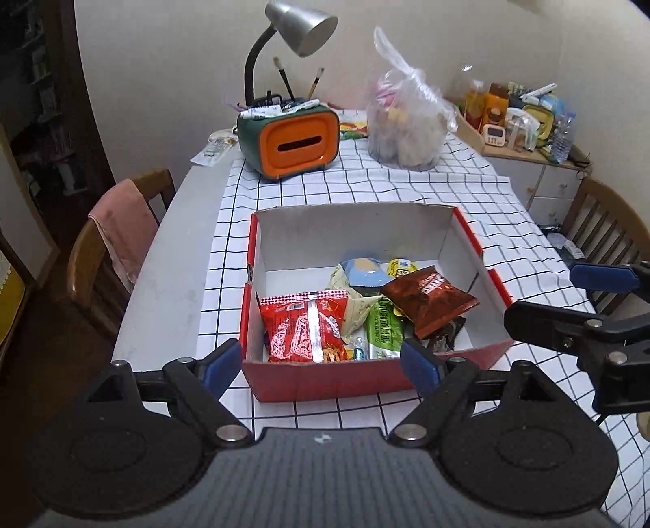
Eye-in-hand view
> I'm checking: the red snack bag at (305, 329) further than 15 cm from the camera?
yep
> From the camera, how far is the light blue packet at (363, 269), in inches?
16 in
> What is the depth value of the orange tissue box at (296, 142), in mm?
576 mm
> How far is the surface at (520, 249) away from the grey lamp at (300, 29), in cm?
64 cm
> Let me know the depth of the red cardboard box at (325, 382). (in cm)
27 cm
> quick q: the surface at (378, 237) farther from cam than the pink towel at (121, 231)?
nope
